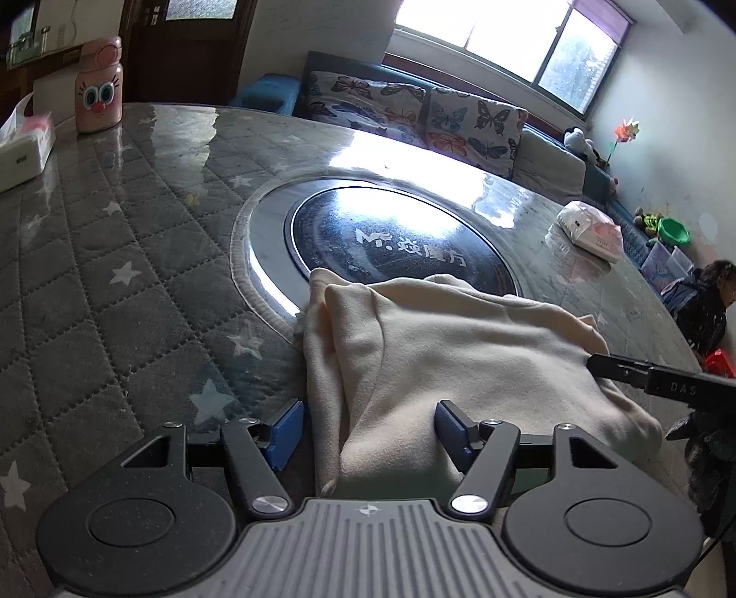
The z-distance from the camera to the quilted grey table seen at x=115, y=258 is 7.7 inches.
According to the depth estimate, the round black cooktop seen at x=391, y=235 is 12.8 inches from the camera.
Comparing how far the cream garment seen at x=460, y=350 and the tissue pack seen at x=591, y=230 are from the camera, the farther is the tissue pack.
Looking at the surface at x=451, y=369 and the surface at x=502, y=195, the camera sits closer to the surface at x=451, y=369.
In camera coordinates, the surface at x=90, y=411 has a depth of 5.1 inches.
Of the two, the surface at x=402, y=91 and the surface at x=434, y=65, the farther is the surface at x=434, y=65.
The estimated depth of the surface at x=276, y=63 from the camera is 56.7 inches.
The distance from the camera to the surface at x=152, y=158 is 11.9 inches.
